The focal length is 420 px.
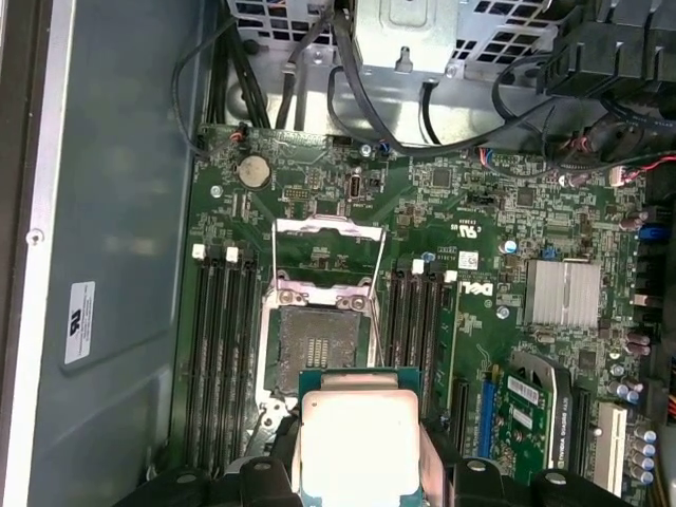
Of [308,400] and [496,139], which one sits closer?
[308,400]

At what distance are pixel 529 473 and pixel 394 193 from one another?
17.9cm

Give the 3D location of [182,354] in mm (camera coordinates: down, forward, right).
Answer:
(62, 270, -100)

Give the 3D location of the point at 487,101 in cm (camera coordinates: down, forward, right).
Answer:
(-11.2, 29.5, 10.7)

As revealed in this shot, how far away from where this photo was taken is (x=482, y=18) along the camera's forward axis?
0.239 meters

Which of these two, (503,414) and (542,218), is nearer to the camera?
(503,414)

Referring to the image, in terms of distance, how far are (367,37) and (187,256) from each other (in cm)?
16.8

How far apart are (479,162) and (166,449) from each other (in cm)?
27.9

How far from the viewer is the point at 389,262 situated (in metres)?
0.277

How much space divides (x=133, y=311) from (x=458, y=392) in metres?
0.199

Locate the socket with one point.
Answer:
(318, 350)

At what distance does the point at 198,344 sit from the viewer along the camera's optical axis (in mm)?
267

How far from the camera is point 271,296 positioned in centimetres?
27.1

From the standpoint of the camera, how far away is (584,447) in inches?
10.89

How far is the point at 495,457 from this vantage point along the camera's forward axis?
26.1 centimetres

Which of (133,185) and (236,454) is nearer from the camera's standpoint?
(133,185)

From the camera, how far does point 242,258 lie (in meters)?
0.259

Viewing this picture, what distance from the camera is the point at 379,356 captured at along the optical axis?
0.895ft

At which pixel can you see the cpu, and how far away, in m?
[359, 437], 0.151 m
